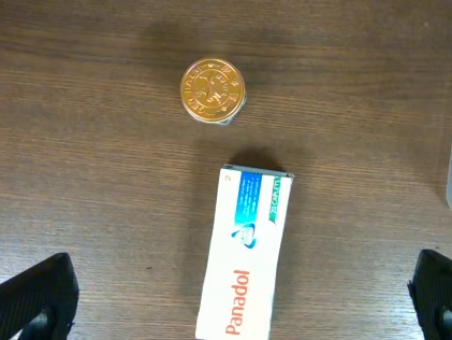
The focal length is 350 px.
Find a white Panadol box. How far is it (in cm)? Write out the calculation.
Location: (236, 307)
Edges: (210, 251), (276, 261)
Span in pixels = √((276 − 210)² + (261 − 251)²) = 67 px
True span ≈ 4.4 cm
Distance from the camera = focal length × true span / span in pixels = 350 × 4.4 / 67 = 23.0 cm
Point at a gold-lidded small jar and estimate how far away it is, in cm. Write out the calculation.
Location: (212, 85)
Edges: (180, 91), (245, 91)
Span in pixels = 245 − 180 = 65 px
True span ≈ 3.9 cm
Distance from the camera = focal length × true span / span in pixels = 350 × 3.9 / 65 = 21.0 cm
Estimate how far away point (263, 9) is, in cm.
26.4
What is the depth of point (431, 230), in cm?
27.0
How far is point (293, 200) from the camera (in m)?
0.266
